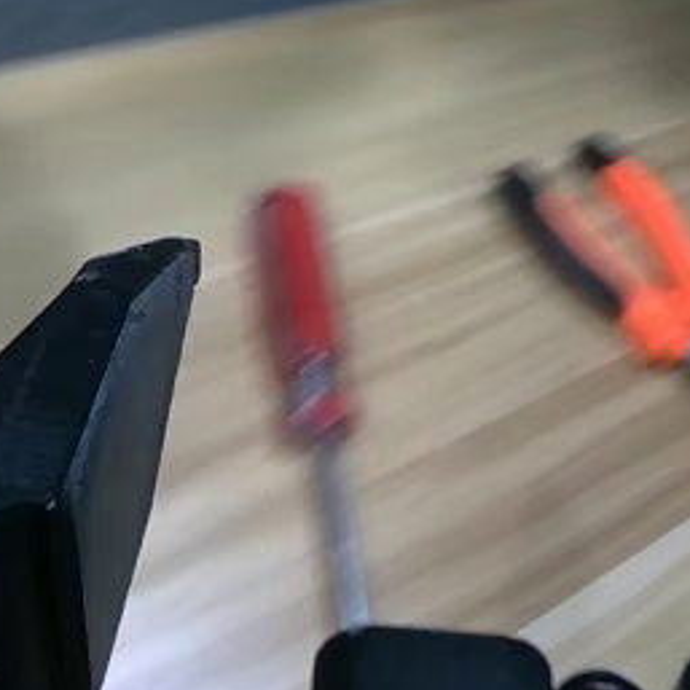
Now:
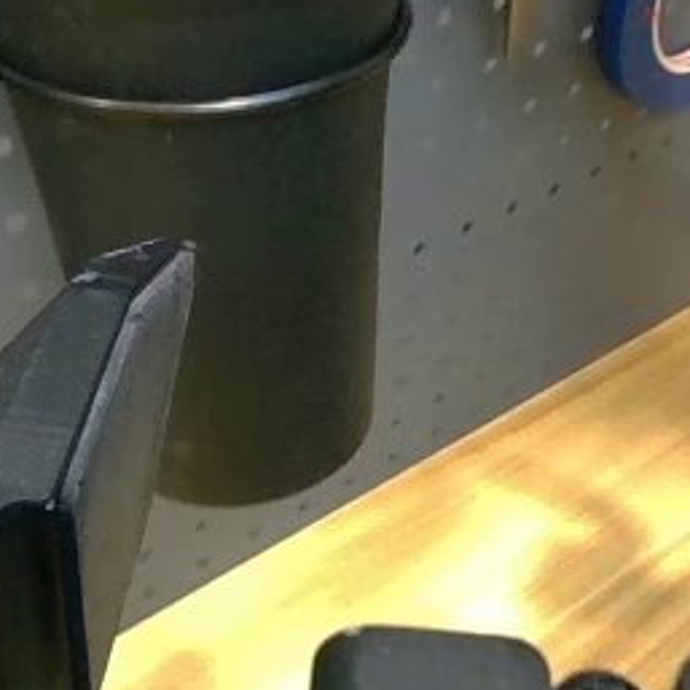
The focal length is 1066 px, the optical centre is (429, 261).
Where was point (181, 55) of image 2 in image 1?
out of view
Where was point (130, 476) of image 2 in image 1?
on the gripper
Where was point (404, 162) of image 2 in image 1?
out of view
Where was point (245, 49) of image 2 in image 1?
out of view
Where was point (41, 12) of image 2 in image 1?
out of view
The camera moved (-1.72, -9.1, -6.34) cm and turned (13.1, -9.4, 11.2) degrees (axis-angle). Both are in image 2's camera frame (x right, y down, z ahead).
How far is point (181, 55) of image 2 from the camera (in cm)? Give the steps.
Match in image 1: out of view, so can't triangulate
Depth by eye ≈ 16.7 cm
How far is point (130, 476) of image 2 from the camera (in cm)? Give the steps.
Match in image 1: it moves with the camera, so can't triangulate
Depth by eye ≈ 9.9 cm
